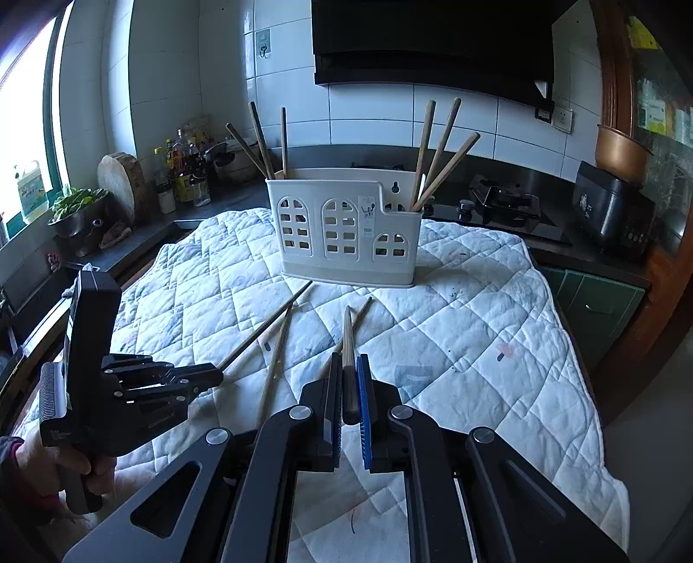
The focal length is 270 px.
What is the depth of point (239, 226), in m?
0.54
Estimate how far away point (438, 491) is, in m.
0.05
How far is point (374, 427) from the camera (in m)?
0.08
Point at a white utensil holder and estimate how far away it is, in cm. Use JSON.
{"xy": [345, 227], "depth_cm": 31.2}
